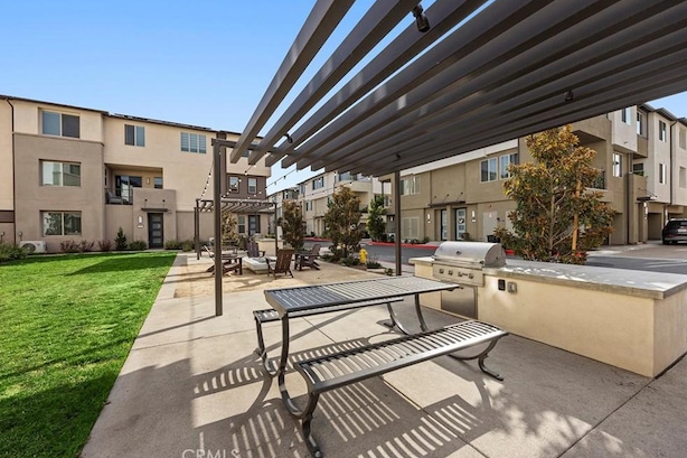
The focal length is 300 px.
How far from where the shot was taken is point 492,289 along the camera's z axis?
4711 mm

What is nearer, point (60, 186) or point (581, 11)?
point (581, 11)

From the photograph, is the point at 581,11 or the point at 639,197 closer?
the point at 581,11

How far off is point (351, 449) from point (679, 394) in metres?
3.22

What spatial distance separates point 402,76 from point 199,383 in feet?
13.1

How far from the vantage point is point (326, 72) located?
10.4 feet

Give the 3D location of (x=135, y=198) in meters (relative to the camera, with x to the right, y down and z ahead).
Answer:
(-15.94, -2.33, 23.26)

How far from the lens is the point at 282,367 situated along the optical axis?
3006 mm

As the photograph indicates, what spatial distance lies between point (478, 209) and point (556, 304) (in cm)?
2013

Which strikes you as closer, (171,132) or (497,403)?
(497,403)

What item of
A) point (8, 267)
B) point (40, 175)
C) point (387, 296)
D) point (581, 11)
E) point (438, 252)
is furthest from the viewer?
point (40, 175)

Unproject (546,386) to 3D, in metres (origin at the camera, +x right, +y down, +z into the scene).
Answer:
(2.07, 1.61, 3.06)

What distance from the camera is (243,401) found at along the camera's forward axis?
116 inches

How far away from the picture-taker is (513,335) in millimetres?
4452

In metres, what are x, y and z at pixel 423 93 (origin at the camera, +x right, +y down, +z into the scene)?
(0.95, -1.61, 3.55)

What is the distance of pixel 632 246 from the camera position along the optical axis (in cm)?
1985

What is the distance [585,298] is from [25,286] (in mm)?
13189

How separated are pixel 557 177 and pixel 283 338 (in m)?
6.31

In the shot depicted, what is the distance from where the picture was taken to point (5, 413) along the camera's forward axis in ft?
8.84

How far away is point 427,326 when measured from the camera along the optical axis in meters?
4.97

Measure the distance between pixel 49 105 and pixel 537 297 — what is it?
2903 cm

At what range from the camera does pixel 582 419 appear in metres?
2.52

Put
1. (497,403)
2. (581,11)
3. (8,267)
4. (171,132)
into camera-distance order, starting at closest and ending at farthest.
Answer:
1. (581,11)
2. (497,403)
3. (8,267)
4. (171,132)
